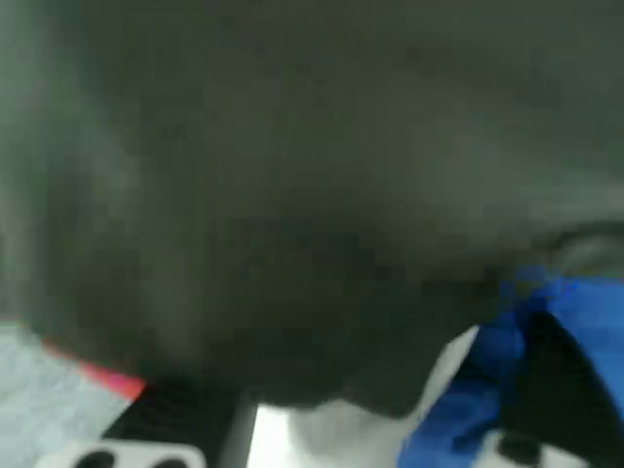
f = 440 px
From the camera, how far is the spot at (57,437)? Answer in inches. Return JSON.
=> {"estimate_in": 7.3}
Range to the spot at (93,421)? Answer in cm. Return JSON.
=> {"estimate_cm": 18.3}
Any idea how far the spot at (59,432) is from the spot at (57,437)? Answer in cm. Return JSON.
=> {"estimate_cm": 0.3}
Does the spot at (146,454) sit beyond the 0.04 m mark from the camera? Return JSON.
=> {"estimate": true}
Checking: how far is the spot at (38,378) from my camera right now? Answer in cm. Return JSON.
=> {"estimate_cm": 17.9}
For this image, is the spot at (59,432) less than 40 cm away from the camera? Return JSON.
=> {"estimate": true}
